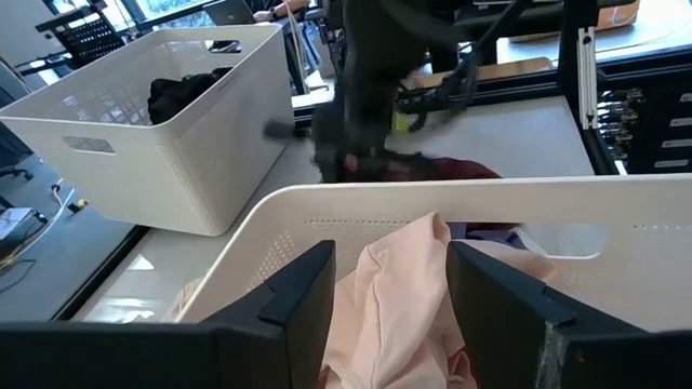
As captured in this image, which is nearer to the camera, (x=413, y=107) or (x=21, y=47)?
(x=413, y=107)

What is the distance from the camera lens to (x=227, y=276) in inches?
7.52

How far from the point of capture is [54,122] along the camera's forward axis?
0.45 meters

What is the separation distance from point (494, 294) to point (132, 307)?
0.56 m

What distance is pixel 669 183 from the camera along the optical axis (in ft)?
0.48

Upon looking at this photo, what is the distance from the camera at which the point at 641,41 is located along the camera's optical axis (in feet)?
7.13

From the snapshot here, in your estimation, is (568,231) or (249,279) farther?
(568,231)

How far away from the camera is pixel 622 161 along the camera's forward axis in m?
0.65

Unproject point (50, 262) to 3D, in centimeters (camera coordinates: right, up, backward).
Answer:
(-200.8, -43.0, -232.2)

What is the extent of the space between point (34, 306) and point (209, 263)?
228.0 cm

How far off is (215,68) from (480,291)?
28.52 inches

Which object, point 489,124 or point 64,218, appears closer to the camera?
point 489,124

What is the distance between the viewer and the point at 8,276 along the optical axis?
7.708 feet

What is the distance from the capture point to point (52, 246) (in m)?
2.46

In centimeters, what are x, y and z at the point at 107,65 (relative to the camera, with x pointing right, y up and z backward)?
(-44.2, 24.3, -63.3)

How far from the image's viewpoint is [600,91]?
579mm

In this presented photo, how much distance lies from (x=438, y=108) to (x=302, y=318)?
0.66 metres

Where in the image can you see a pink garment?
(395, 282)
